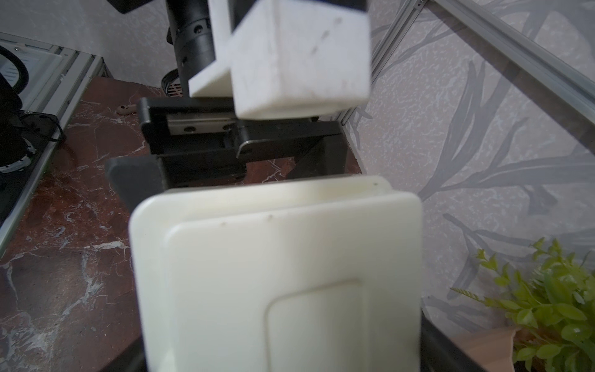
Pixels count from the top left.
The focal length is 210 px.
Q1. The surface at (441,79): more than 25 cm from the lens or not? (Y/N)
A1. Y

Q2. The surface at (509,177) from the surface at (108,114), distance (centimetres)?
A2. 79.7 cm

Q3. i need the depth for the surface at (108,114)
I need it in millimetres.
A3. 441 mm

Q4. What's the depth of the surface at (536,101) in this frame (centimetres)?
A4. 35.2 cm

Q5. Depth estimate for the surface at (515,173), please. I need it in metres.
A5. 0.373 m

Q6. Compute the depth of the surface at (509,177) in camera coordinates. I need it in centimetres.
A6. 37.9 cm

